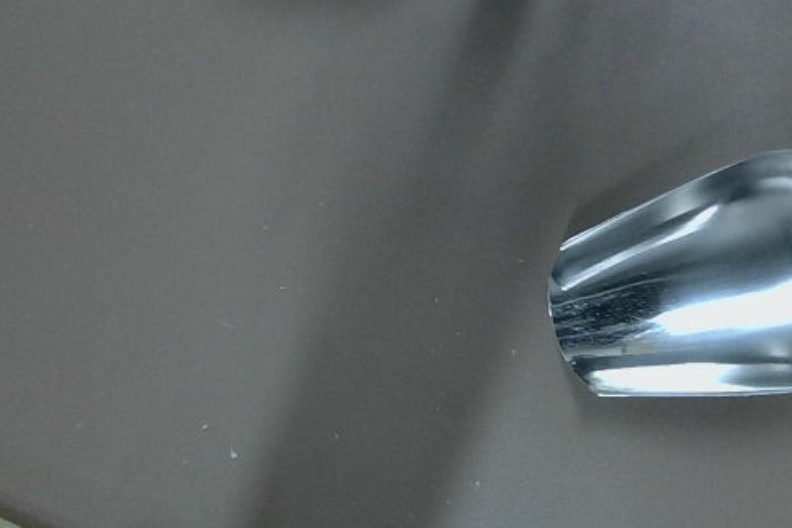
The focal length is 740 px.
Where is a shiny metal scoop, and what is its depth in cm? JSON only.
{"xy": [763, 278], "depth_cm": 31.3}
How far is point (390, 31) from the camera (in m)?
0.355
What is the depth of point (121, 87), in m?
0.365
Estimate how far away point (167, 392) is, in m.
0.360
